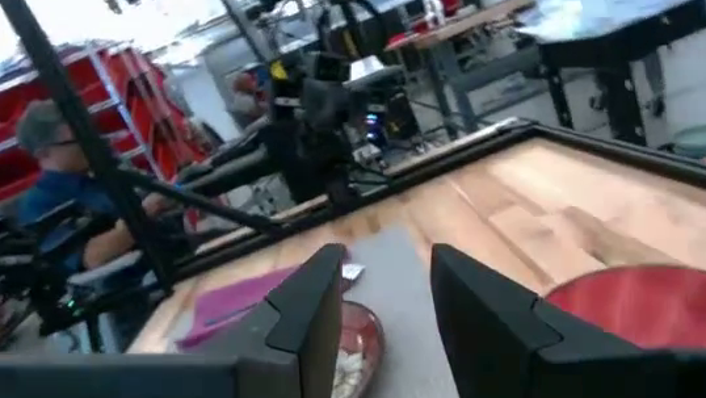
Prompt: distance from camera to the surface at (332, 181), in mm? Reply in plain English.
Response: From the lens, the surface at (332, 181) is about 755 mm away.

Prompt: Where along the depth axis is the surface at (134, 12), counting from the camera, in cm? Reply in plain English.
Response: The surface at (134, 12) has a depth from the camera of 327.3 cm.

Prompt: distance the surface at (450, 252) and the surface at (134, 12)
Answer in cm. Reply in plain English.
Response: The distance of the surface at (450, 252) from the surface at (134, 12) is about 390.4 cm.

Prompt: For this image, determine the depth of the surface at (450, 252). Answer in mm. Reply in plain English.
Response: In camera coordinates, the surface at (450, 252) has a depth of 100 mm.

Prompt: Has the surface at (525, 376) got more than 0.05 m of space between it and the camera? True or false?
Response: True.

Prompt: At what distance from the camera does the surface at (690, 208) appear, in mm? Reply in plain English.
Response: The z-distance from the camera to the surface at (690, 208) is 375 mm.

